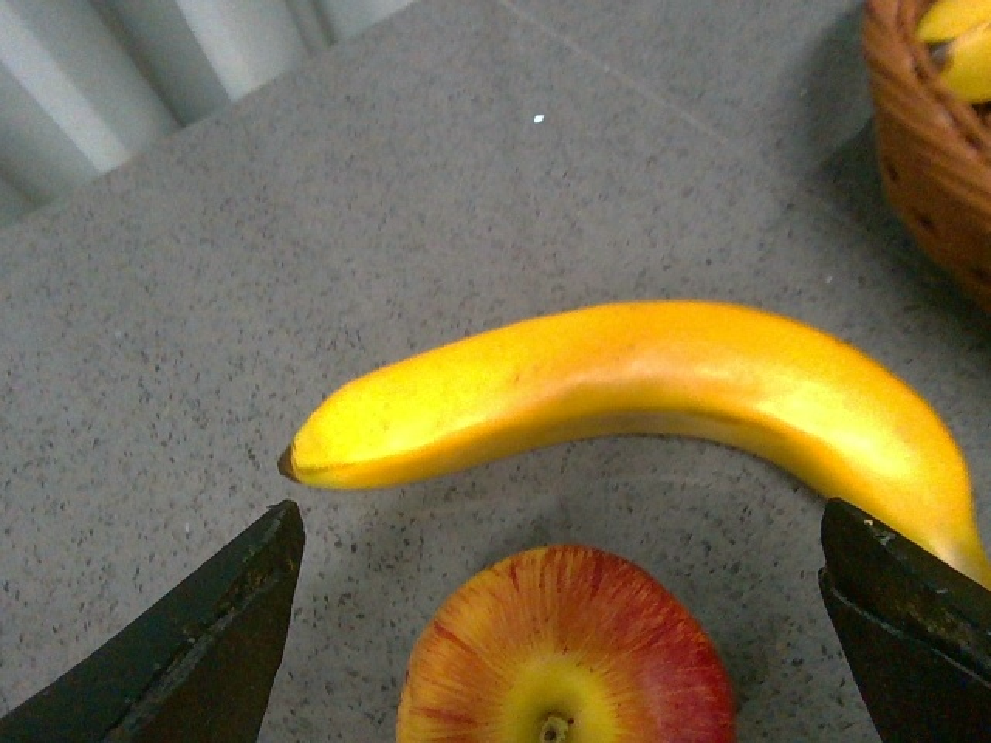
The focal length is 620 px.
wrist-cam end effector alignment to the apple (cm; use signs: + is right and up) = 0.4, -2.8
